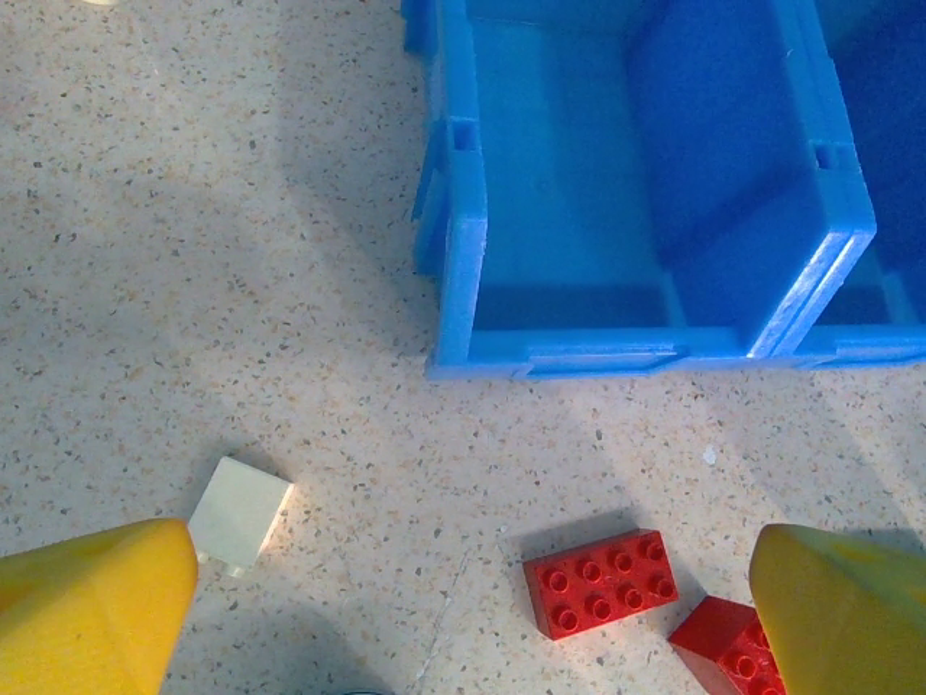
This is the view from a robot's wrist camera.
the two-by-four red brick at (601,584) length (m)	0.066
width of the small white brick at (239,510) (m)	0.033
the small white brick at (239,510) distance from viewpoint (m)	0.233
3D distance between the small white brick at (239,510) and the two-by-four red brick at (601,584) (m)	0.160
